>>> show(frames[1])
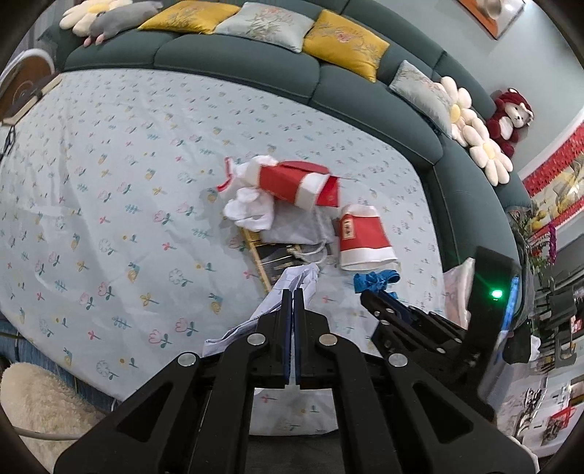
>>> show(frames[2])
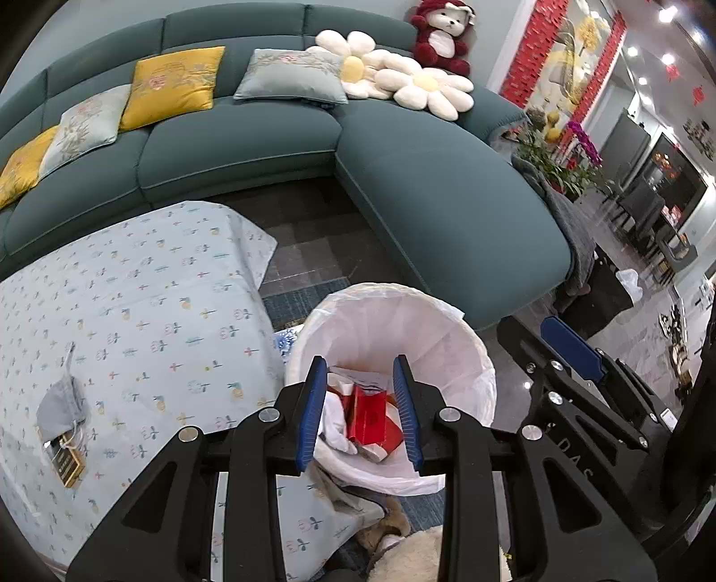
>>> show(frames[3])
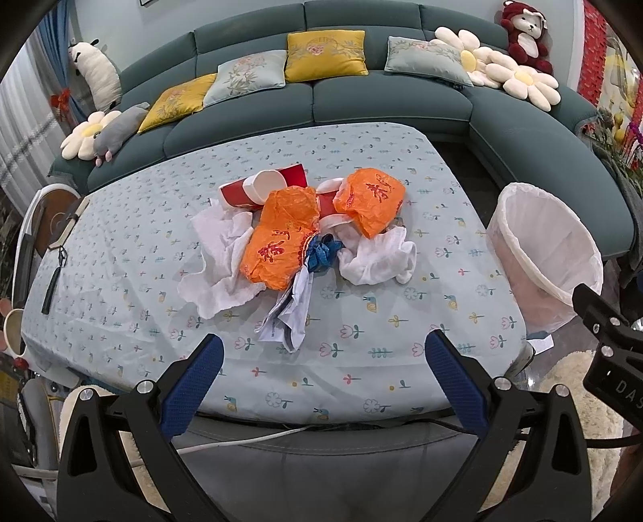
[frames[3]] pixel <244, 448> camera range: 18.4 cm
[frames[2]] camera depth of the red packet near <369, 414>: 40.0 cm
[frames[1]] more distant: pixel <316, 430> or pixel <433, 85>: pixel <433, 85>
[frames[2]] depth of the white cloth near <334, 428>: 36.6 cm
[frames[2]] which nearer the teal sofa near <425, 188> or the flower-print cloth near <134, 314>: the flower-print cloth
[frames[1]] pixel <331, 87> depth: 74.2 cm
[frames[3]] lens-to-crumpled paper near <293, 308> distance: 24.1 cm
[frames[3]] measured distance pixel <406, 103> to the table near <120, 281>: 106.9 cm
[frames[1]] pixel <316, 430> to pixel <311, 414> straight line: 2.4 cm
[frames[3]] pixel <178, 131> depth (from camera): 88.1 cm
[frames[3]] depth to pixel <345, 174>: 40.9 cm
